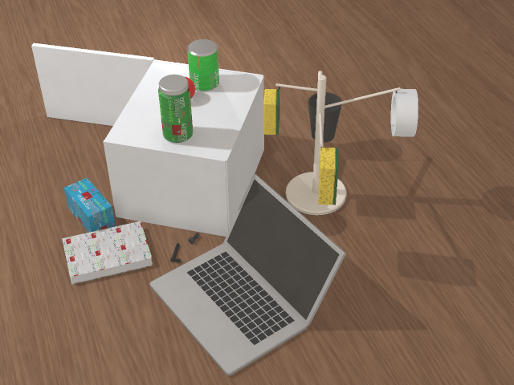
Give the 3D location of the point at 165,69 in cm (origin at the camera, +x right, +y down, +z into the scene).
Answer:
(-23.5, -31.8, 216.6)

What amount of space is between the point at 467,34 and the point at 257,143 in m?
0.95

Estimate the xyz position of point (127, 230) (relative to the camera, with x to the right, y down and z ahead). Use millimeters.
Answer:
(-315, 93, 2041)

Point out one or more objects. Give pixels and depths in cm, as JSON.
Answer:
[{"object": "cup", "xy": [329, 115], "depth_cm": 216.3}, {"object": "laptop", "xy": [253, 281], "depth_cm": 193.5}]

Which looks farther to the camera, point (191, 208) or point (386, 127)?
point (386, 127)

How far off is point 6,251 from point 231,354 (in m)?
0.64

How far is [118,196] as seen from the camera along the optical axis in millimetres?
2061

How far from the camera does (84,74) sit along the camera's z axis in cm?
228.0

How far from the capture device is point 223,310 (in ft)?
6.14

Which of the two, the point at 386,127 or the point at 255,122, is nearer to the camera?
the point at 255,122

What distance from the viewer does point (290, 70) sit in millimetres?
2587

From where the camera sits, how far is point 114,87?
2.29 meters

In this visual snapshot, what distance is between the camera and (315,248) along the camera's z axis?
1.82 metres

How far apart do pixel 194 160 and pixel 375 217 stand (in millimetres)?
498

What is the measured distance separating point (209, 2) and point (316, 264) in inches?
54.49

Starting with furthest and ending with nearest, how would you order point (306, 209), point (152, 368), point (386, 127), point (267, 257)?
point (386, 127), point (306, 209), point (267, 257), point (152, 368)

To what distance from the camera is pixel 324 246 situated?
5.906ft

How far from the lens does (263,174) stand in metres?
2.23
